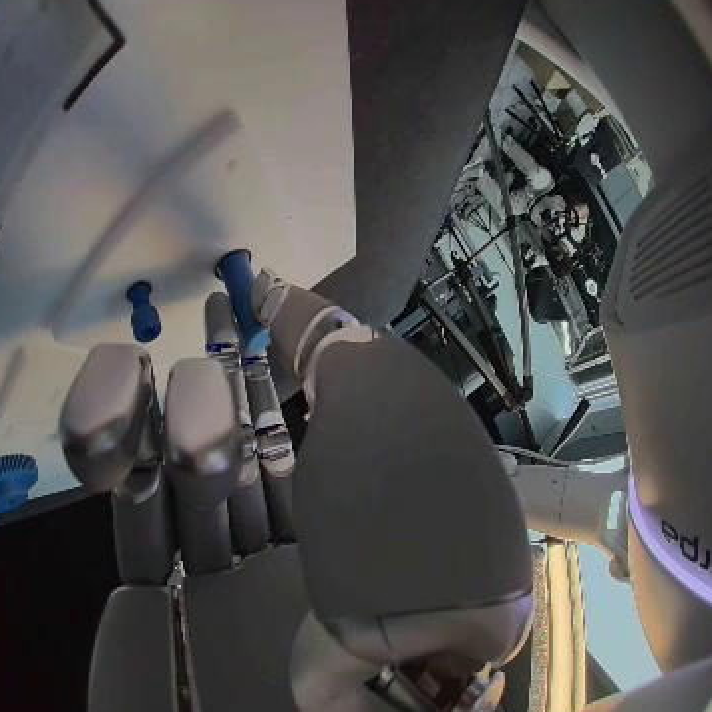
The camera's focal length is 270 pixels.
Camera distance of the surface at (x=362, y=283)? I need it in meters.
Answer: 0.332 m
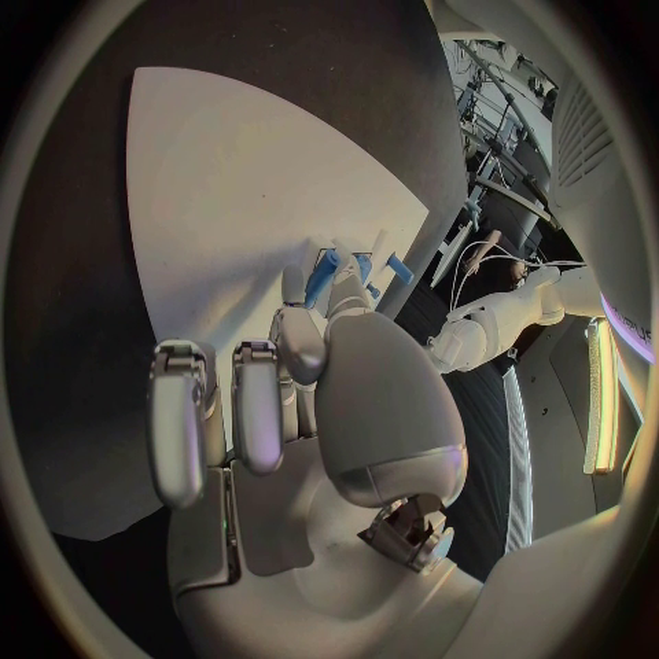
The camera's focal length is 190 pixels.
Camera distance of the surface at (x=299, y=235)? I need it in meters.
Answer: 0.128 m
